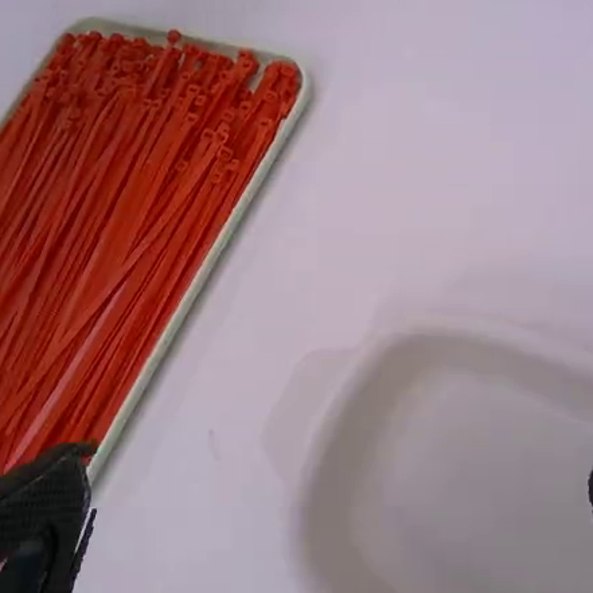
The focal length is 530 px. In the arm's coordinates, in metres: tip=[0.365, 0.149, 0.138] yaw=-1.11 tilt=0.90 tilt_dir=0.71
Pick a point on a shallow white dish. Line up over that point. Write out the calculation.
Shallow white dish: at (487, 459)
Spot straight below the gripper: (456, 489)
Gap right in the image ≈ 0.015 m
Gap up in the image ≈ 0.013 m
Image right, in the arm's axes = (cos(yaw), sin(yaw)) = (cos(-1.11), sin(-1.11)) = (0.445, -0.896)
Image up, in the arm's axes = (-sin(yaw), cos(yaw)) = (0.896, 0.445)
Move = gap right × image right + gap up × image up = 0.015 × (0.445, -0.896) + 0.013 × (0.896, 0.445) = (0.018, -0.008) m
New position = tip + move = (0.365, 0.149) + (0.018, -0.008) = (0.383, 0.141) m
Distance to move = √(0.018² + (-0.008)²) = 0.01970 m
Lined up to begin with (within 0.02 m)? 0.01970 < 0.02, so yes
